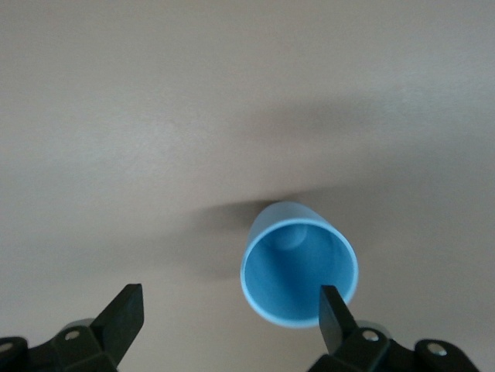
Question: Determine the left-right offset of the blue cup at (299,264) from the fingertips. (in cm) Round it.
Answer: 6 centimeters to the right

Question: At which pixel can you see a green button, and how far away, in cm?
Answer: Not found

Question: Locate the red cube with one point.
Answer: Not in frame

